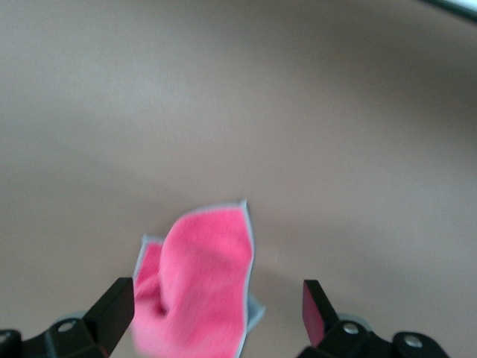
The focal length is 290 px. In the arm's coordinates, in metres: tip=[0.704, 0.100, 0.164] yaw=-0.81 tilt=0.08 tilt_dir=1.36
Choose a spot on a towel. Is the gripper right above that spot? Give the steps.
Towel: pixel (197, 311)
Going straight down, the gripper lands at: (236, 226)
Error right in the picture ≈ -0.042 m
Error up in the picture ≈ -0.088 m
Picture right, in the arm's axes = (cos(yaw), sin(yaw)) = (cos(-0.81), sin(-0.81)) = (0.689, -0.724)
Picture up, in the arm's axes = (-sin(yaw), cos(yaw)) = (0.724, 0.689)
Move = error right × picture right + error up × picture up = -0.042 × (0.689, -0.724) + (-0.088) × (0.724, 0.689) = (-0.093, -0.030) m
New position = tip + move = (0.704, 0.100) + (-0.093, -0.030) = (0.611, 0.070) m
Length of the move = √((-0.093)² + (-0.030)²) = 0.098 m
Lined up (within 0.02 m)? 0.098 ≥ 0.02, so no
